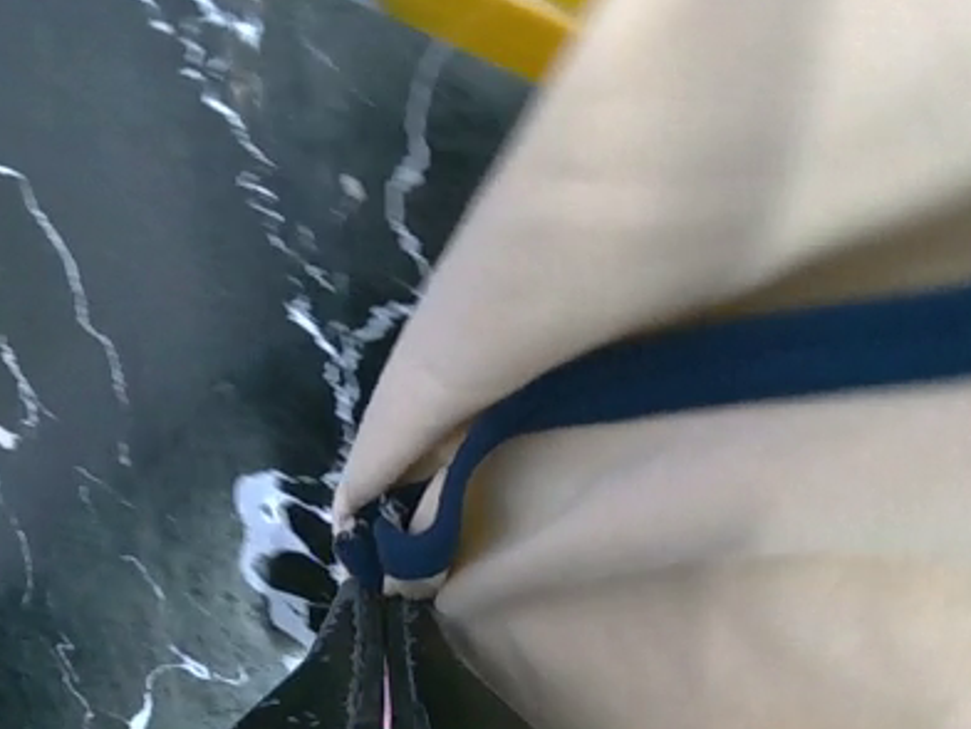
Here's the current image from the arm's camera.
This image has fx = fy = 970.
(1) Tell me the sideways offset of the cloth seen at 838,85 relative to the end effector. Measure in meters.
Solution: 0.039 meters to the right or so.
